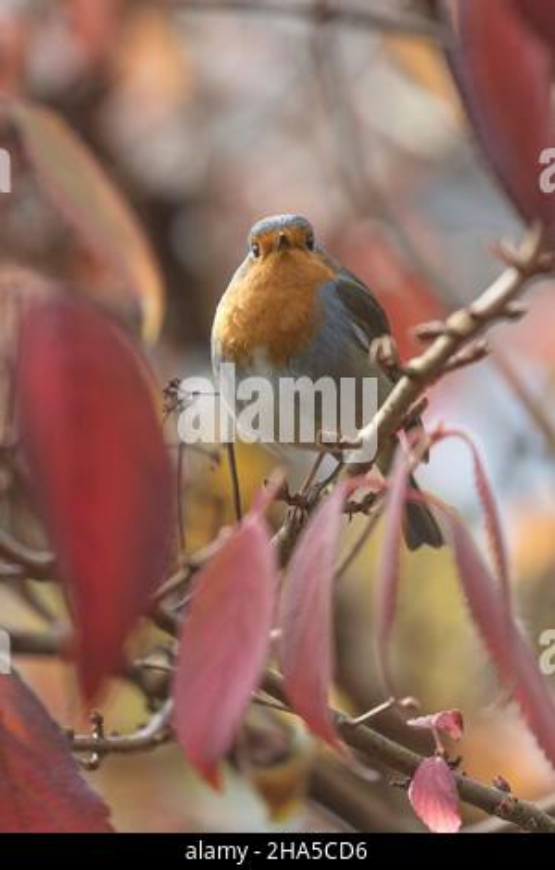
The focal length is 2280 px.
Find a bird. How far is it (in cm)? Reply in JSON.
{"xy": [308, 330], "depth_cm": 78.6}
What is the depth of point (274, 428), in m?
0.764
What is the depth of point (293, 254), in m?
0.791
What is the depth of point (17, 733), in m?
0.549
